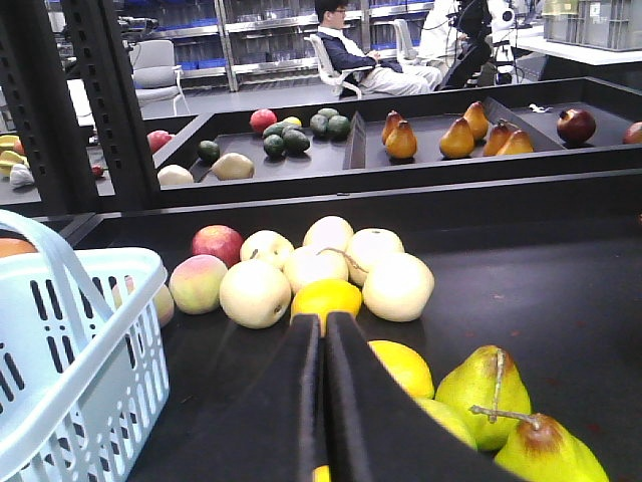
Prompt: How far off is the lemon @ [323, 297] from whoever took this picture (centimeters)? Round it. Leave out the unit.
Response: 56

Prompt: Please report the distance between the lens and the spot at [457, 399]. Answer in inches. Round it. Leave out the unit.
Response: 16

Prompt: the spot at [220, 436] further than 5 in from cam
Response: No

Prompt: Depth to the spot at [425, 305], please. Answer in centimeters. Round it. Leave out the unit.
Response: 61

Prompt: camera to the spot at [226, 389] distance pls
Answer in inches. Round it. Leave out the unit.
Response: 20

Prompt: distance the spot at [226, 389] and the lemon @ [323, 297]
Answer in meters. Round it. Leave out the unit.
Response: 0.14

